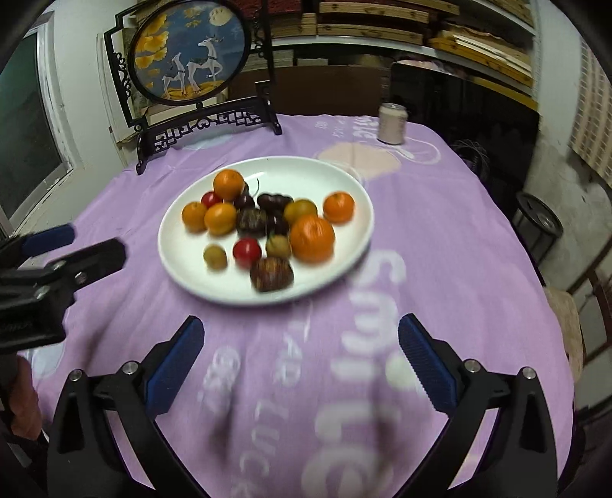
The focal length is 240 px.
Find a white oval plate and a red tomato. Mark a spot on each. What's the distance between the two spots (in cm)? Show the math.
White oval plate: pixel (296, 177), depth ≈ 34.2 cm
Red tomato: pixel (247, 251), depth ≈ 22.1 cm
Offset in the image plane ≈ 11.9 cm
Depth offset = 34.2 - 22.1 = 12.1 cm
Straight-line distance = √(offset in the image plane² + depth offset²) = √(11.9² + 12.1²) = 17.0 cm
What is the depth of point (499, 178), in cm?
98.1
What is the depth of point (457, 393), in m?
0.054
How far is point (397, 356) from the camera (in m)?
0.169
